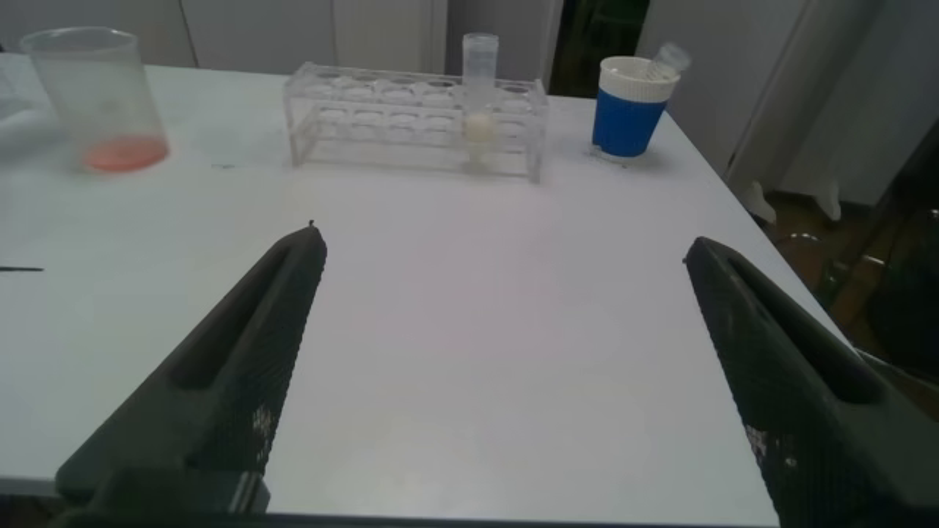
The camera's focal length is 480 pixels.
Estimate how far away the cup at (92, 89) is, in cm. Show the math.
Physical span ≈ 12.1 cm
Endpoints: (75, 29), (116, 171)
Span in the image = √((116 − 75)² + (171 − 29)²) = 148 px
Depth = focal length × physical span ÷ span in the image = 480 × 12.1 ÷ 148 = 39.2 cm
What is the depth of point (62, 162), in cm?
43.6
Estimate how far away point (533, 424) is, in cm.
25.5
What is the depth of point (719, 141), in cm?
151.9
